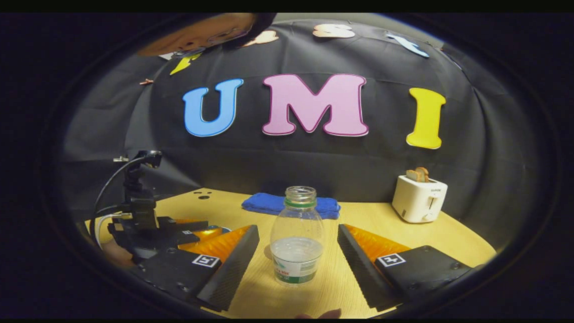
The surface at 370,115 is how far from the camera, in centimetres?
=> Approximately 45.8 centimetres.
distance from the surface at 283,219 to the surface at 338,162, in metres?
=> Approximately 0.426 metres.
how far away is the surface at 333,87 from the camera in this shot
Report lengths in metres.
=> Approximately 0.461 metres.
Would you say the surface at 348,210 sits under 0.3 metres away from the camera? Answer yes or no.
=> No.
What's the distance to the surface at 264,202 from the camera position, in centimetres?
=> Approximately 56.0 centimetres.
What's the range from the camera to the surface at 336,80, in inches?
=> Approximately 17.7 inches.
